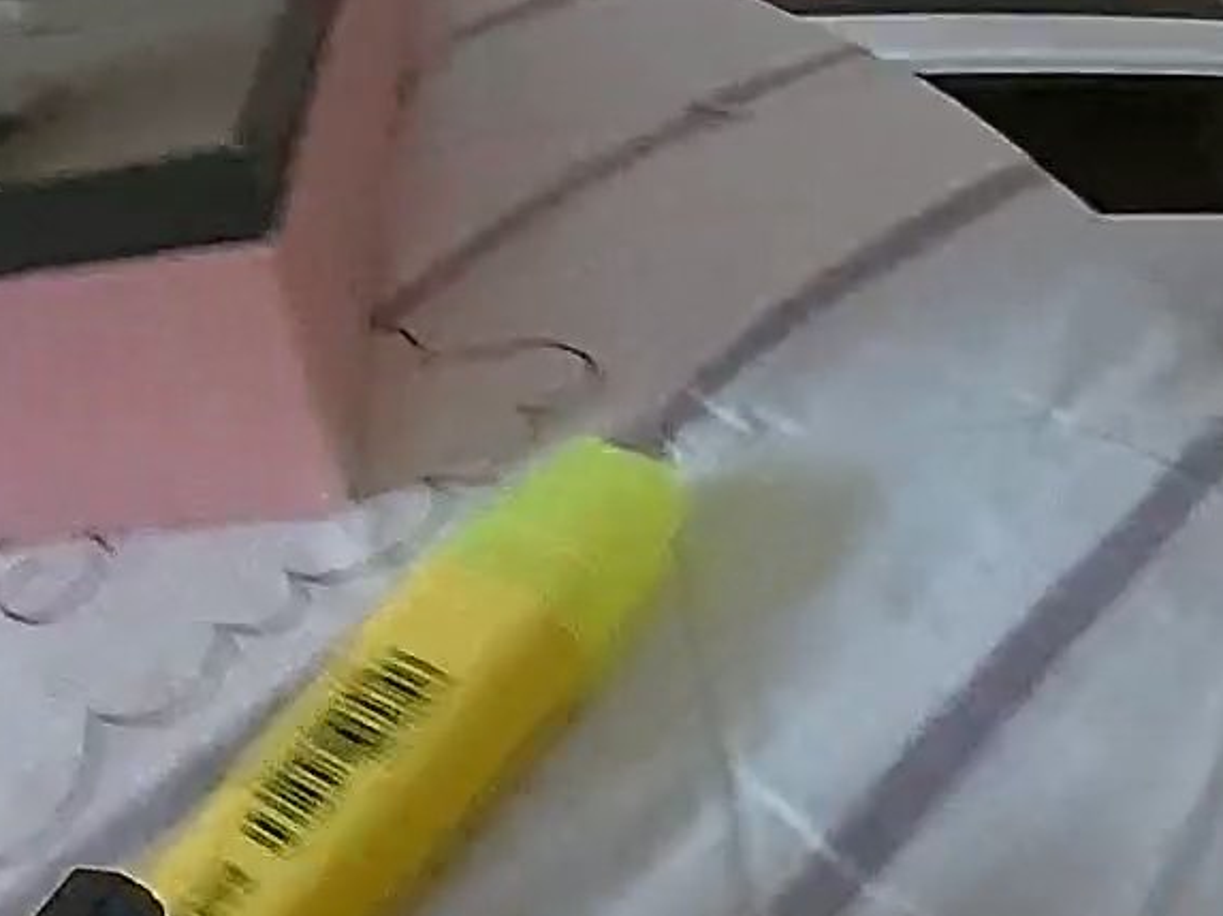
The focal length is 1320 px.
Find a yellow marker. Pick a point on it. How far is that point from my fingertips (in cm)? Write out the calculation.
Where the fingertips would meet: at (721, 878), depth ≈ 12.9 cm
Yellow marker: at (293, 867), depth ≈ 13.0 cm
Forward = object depth − fingertip depth = 13.0 − 12.9 = 0.1 cm
Right of the fingertips ≈ -4.5 cm
Down from the fingertips ≈ 0.0 cm
Total distance = √(forward² + right² + down²) = √(0.1² + (-4.5)² + 0.0²) = 4.5 cm
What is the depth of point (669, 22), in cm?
29.9
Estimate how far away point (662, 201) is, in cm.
24.0
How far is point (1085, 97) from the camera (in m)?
1.058
